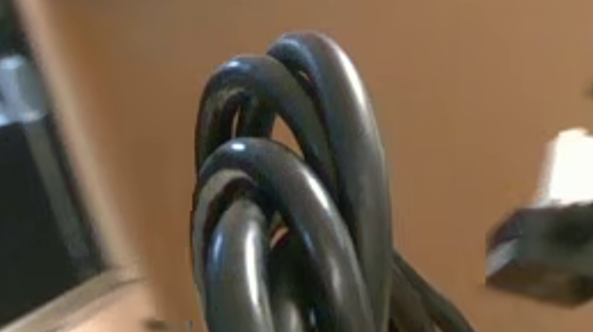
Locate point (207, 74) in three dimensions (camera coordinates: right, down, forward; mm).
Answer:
(-112, -116, 962)

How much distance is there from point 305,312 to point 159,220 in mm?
970

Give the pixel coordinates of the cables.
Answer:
[294,230]

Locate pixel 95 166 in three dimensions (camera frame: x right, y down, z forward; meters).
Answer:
(-0.274, 0.001, 1.041)

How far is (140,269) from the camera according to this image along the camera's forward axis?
105.0 cm

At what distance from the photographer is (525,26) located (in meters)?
0.83

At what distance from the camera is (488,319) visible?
916 mm

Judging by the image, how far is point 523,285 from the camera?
0.969ft

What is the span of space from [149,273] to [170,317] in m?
0.07

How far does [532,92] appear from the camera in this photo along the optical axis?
847 millimetres

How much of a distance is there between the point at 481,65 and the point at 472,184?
5.62 inches

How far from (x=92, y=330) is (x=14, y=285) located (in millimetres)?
104

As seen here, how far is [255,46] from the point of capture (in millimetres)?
933

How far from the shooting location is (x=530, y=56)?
83.9 centimetres

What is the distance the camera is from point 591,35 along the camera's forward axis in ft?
2.67
